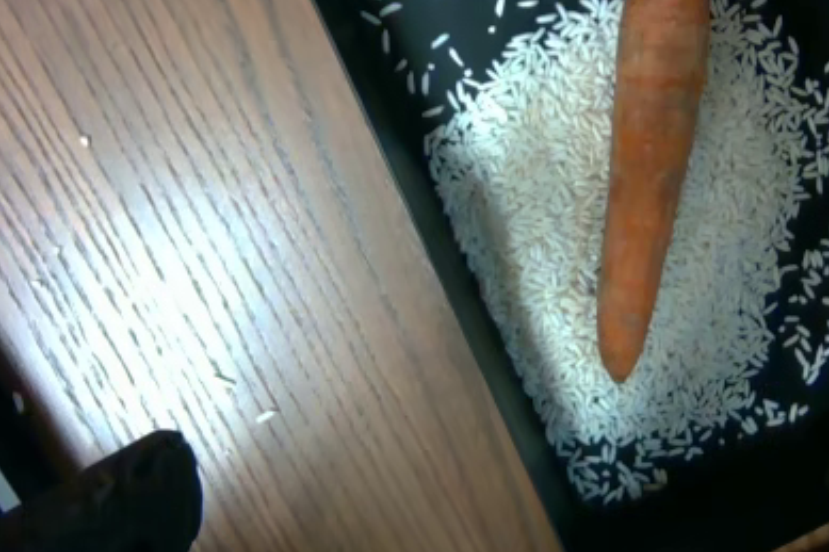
In order to align with the carrot at pixel column 665, row 15, should the arm translate left or right?
Answer: right
How far away does the carrot at pixel column 665, row 15 sit from the point where this was shot in inches?
Answer: 8.0 in
